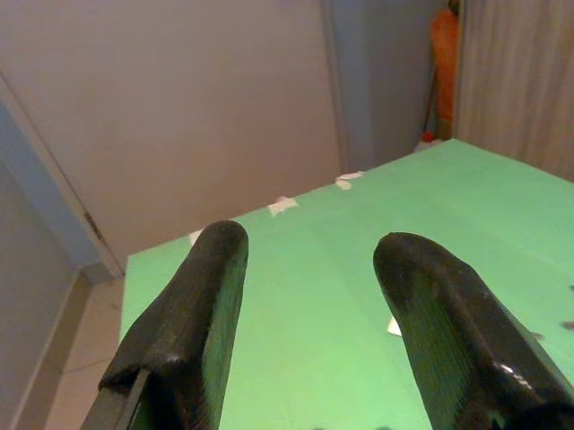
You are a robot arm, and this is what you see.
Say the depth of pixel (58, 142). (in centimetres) 97.0 cm
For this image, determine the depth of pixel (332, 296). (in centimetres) 39.1 cm
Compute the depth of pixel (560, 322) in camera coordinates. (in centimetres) 30.9 cm
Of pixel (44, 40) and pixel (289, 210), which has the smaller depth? pixel (289, 210)
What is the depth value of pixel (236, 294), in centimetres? 9.1 cm
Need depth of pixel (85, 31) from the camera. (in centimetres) 86.7 cm
